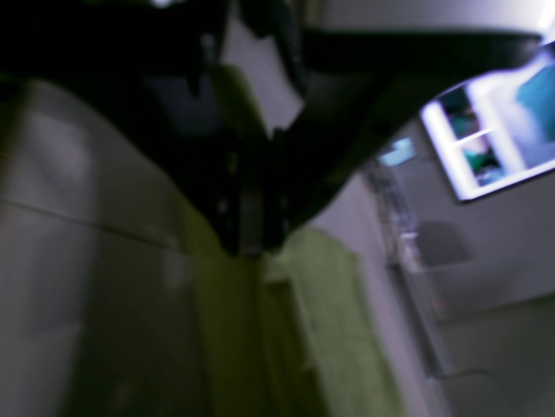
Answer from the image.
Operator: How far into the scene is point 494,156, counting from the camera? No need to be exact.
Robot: 30 inches.
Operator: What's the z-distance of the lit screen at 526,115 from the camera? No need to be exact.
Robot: 29 inches.
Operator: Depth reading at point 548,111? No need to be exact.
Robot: 28 inches.
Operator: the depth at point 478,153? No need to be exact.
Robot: 30 inches.
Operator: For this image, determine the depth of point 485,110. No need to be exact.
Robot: 30 inches.
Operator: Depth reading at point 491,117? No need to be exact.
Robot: 29 inches.
